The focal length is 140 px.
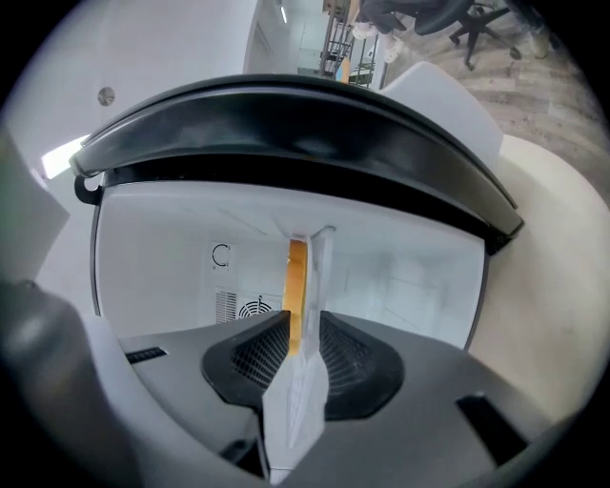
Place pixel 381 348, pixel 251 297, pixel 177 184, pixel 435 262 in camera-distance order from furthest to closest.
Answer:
1. pixel 251 297
2. pixel 435 262
3. pixel 177 184
4. pixel 381 348

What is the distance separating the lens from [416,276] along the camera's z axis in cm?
19.2

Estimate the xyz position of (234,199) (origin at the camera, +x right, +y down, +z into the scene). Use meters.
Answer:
(-0.043, -0.027, 0.083)

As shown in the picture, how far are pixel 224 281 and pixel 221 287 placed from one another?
1.5 cm

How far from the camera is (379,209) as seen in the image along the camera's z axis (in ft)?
0.28

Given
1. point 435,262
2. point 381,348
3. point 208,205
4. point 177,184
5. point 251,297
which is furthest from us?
point 251,297

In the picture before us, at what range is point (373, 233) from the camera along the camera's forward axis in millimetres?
133

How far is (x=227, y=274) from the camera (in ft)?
0.90

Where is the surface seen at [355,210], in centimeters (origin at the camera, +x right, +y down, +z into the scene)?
(3.2, -2.1, 8.6)

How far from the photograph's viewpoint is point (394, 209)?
0.289 ft

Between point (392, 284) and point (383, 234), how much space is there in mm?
175

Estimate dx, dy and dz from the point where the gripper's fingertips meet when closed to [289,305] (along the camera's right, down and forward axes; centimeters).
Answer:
(-0.8, 1.1, 3.2)

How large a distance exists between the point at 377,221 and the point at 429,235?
57 millimetres

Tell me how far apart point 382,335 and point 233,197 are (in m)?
0.12

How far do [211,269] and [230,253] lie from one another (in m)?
0.06

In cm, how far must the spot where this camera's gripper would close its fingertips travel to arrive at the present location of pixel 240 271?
21.0

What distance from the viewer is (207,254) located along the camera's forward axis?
0.881 ft

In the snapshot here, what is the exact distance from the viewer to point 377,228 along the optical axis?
0.390 feet

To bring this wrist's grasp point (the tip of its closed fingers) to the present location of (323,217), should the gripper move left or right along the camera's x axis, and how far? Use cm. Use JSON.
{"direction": "right", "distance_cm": 2.2}

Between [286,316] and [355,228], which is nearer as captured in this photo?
[286,316]

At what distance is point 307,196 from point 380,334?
0.291ft

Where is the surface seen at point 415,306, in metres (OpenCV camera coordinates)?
(0.176, 0.101, 0.185)

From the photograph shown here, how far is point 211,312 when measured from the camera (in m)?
0.27

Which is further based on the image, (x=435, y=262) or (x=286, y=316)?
(x=435, y=262)

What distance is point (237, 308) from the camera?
27.1cm

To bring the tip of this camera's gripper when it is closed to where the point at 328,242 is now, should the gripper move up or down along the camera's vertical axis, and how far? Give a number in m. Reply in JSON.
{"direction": "up", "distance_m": 0.053}
